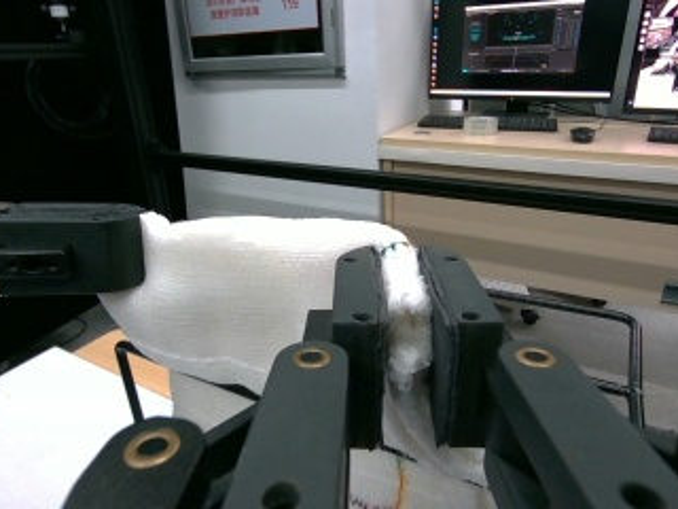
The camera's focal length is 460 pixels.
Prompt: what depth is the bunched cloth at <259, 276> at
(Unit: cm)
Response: 13.7 centimetres.

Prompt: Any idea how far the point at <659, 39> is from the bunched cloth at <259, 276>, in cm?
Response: 156.3 centimetres.

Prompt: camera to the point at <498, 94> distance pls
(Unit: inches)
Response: 61.4 inches.

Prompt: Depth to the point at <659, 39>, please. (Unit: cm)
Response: 124.3 centimetres.

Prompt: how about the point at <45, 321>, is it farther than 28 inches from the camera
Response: Yes.

